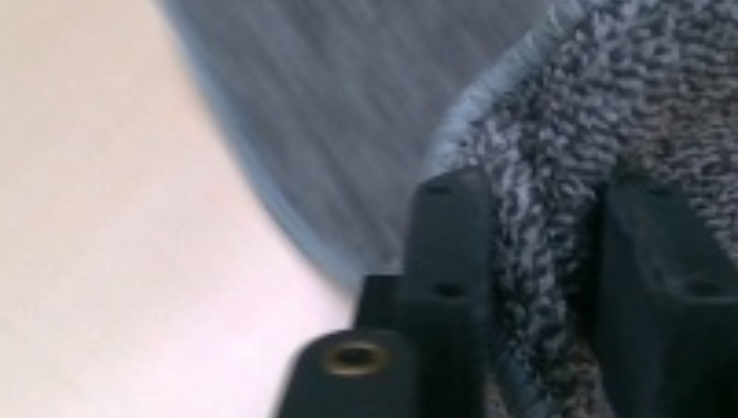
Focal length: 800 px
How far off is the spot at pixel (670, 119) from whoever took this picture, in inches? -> 4.4
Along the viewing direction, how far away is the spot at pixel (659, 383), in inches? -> 3.0
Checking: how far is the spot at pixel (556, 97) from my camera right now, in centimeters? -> 10.9
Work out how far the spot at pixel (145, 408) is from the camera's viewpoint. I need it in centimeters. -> 18.1
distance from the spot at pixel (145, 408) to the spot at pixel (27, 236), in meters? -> 0.059
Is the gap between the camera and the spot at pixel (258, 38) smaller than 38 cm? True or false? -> True.
